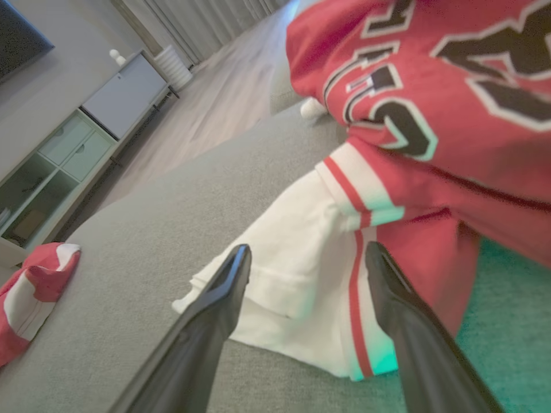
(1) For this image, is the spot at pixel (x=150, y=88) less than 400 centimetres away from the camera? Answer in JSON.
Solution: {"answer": true}
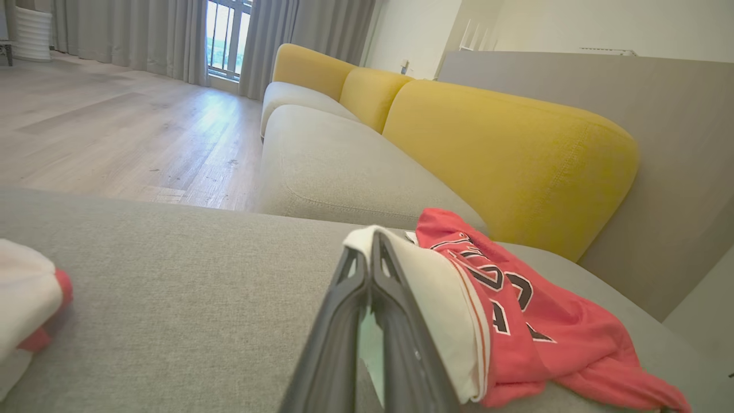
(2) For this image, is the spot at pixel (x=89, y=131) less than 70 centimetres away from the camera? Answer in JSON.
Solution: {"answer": false}
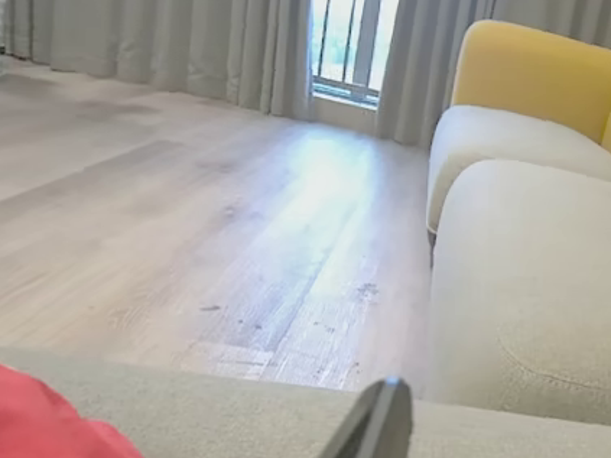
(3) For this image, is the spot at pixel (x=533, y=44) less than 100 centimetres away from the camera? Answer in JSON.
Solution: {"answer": false}
